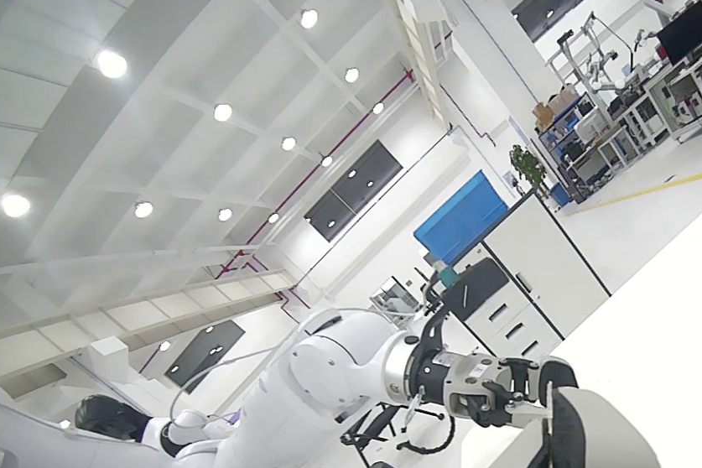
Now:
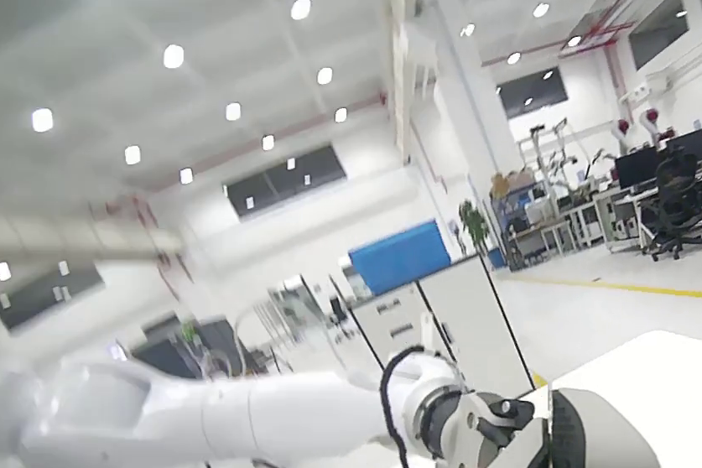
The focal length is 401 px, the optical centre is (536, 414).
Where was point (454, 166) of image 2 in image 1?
[493, 115]
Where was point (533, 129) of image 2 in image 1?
[560, 40]
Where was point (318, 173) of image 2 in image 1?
[378, 175]
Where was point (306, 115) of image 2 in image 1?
[351, 123]
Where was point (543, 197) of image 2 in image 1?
[591, 110]
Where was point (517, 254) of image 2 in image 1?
[579, 183]
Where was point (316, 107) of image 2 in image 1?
[356, 111]
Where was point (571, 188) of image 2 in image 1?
[618, 87]
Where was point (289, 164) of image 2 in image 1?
[351, 174]
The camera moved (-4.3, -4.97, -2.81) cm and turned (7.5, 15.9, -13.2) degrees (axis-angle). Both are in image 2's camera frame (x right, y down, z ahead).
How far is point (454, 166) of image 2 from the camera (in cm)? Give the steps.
In image 1: (493, 115)
Lens distortion: too large to triangulate
Estimated depth ≈ 630.3 cm
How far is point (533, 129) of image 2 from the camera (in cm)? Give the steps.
In image 1: (560, 40)
Lens distortion: too large to triangulate
Estimated depth ≈ 641.3 cm
